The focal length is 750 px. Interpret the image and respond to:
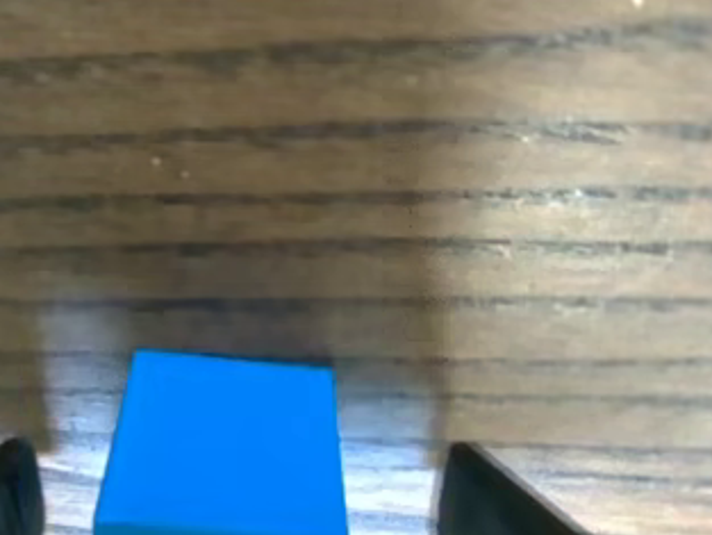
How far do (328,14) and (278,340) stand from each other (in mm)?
40

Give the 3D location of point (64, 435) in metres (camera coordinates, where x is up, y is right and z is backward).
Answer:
(-0.024, -0.041, -0.101)

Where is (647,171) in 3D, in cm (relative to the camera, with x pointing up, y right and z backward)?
(1.0, 3.1, -8.7)

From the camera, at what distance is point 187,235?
0.085 meters

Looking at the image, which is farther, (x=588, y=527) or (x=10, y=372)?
(x=588, y=527)

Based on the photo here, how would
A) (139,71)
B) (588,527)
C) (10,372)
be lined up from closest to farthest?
(139,71), (10,372), (588,527)

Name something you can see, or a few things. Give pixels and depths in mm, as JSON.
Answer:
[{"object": "blue cube", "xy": [219, 495], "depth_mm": 78}]

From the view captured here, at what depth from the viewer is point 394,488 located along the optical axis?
4.39 inches

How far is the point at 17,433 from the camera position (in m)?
0.099

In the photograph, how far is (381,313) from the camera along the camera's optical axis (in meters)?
0.094

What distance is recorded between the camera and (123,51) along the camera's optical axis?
0.239 ft

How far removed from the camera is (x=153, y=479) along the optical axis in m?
0.078

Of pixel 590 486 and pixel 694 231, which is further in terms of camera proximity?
pixel 590 486

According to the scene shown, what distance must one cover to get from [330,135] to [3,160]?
3.6cm

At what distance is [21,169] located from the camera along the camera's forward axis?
0.256 feet

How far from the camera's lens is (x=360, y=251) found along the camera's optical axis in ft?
0.291
